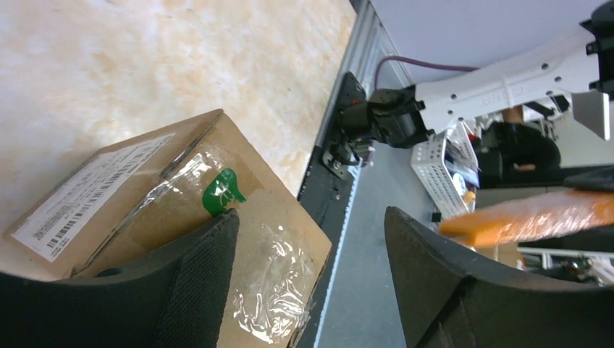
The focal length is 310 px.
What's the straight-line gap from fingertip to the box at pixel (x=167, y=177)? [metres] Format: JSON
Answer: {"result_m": 0.065}
